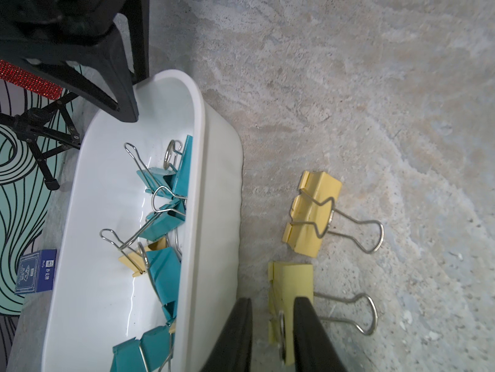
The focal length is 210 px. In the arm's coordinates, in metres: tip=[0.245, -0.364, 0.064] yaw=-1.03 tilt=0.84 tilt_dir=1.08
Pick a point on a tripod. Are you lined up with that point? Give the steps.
Tripod: pixel (26, 124)
Spot straight below the gripper: (312, 285)
Offset right in the image ~ -0.370 m
Offset up in the image ~ 0.175 m
Image right, in the arm's axes = (cos(yaw), sin(yaw)) = (cos(-1.03), sin(-1.03)) = (0.515, -0.857)
Image up, in the arm's axes = (-sin(yaw), cos(yaw)) = (0.857, 0.515)
Move = offset right * image right + offset up * image up = -0.370 * (0.515, -0.857) + 0.175 * (0.857, 0.515) = (-0.041, 0.407) m
Target = tip + move = (0.245, -0.364) + (-0.041, 0.407) = (0.204, 0.043) m
Distance to move = sqrt((-0.041)**2 + 0.407**2) = 0.409 m
Lined up (within 0.02 m)? 0.409 >= 0.02, so no
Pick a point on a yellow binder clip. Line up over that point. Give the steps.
Yellow binder clip: pixel (319, 188)
Spot straight below the gripper: (312, 285)
Offset right in the image ~ 0.014 m
Offset up in the image ~ 0.058 m
Image right, in the arm's axes = (cos(yaw), sin(yaw)) = (cos(-1.03), sin(-1.03)) = (0.515, -0.857)
Image up, in the arm's axes = (-sin(yaw), cos(yaw)) = (0.857, 0.515)
Move = offset right * image right + offset up * image up = 0.014 * (0.515, -0.857) + 0.058 * (0.857, 0.515) = (0.057, 0.018) m
Target = tip + move = (0.245, -0.364) + (0.057, 0.018) = (0.302, -0.346) m
Distance to move = sqrt(0.057**2 + 0.018**2) = 0.060 m
Lined up before moving (within 0.02 m)? 0.060 >= 0.02, so no
